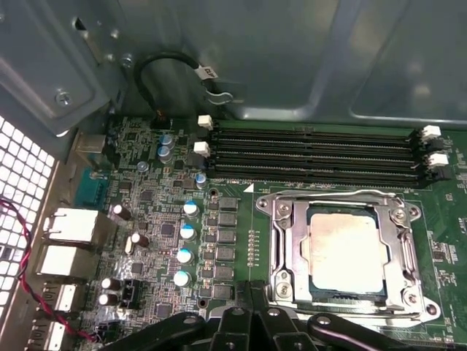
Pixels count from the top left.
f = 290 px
the cpu at column 346, row 252 breadth ... 4.5 centimetres.
lens-to-cpu at column 346, row 252 distance ... 16.5 centimetres.
camera depth of the green motherboard at column 160, row 212 ... 18.5 centimetres.
dist the cpu at column 346, row 252 to the green motherboard at column 160, row 212 ... 11.5 centimetres.
